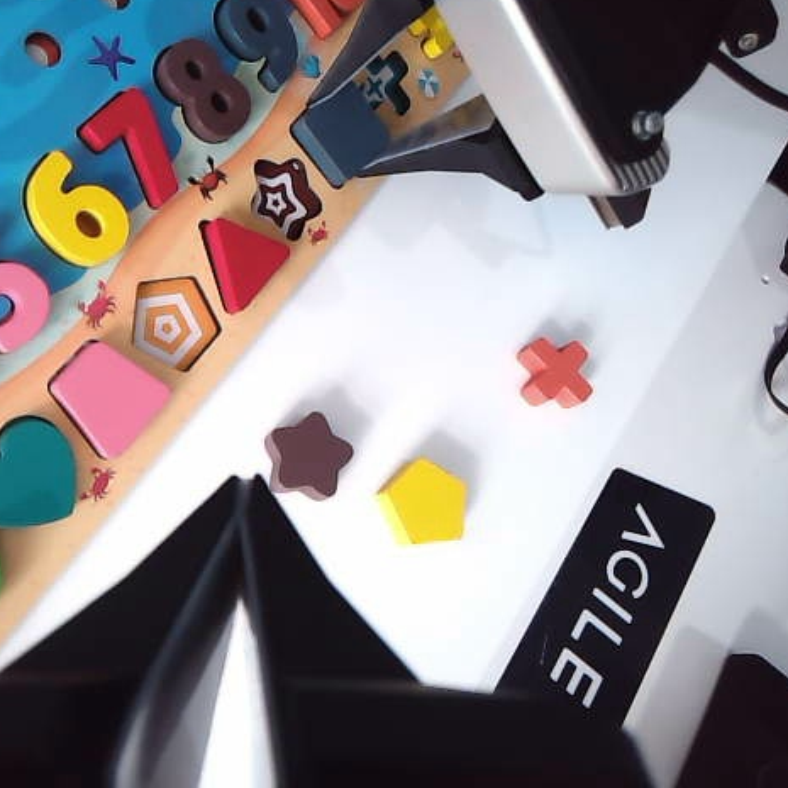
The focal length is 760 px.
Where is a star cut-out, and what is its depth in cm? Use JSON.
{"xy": [285, 197], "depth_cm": 32.1}
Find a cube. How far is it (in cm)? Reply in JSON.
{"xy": [338, 133], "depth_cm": 32.3}
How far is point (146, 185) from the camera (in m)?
0.28
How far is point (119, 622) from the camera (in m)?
0.09
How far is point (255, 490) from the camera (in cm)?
12.8
